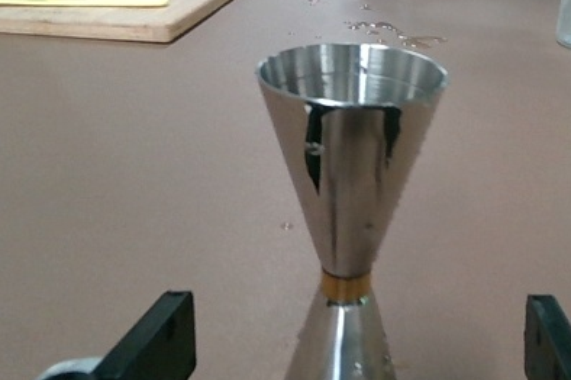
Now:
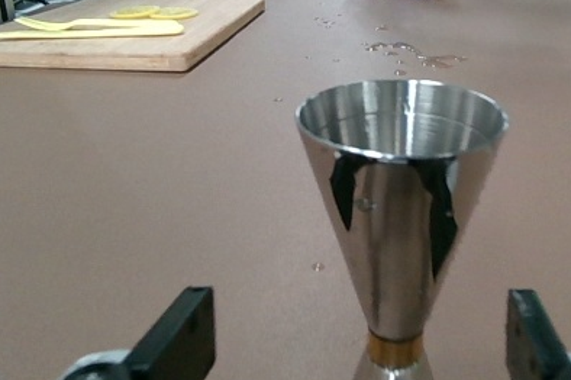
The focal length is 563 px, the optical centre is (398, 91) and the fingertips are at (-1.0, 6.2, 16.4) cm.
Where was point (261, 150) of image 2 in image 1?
[239, 118]
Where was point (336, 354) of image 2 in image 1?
[299, 302]
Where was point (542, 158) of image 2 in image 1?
[511, 136]
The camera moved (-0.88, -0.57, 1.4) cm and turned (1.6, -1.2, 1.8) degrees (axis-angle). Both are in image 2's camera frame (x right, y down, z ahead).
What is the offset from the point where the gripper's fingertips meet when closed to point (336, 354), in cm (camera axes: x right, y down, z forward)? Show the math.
Same point in image 1: (299, 302)
Lens distortion: small
Corrected for the turn = (299, 302) rotated by (-1.6, 1.2, -1.8) degrees = (317, 322)
Disparity in y = 322 - 354 = -32 px
Pixels from centre = 322 - 91 = 231 px
Depth = (focal length * move down - pixels from centre * move ahead) / disparity = (563 * (-0.57) - 231 * 1.4) / (-32) = (-320.91 - 323.4) / (-32) = -644.31 / (-32) = 20.1 cm
Right of the camera = (x - centre x) * depth / focal length = (336 - 398) * 20.1 / 563 = -2.2 cm
Down from the camera = (y - centre y) * depth / focal length = (354 - 91) * 20.1 / 563 = 9.4 cm
From the fingertips = (right, down, depth) - fingertips = (-2.2, 9.4, 20.1) - (-1.0, 6.2, 16.4) = (-1.2, 3.2, 3.7) cm
Between the fingers? no
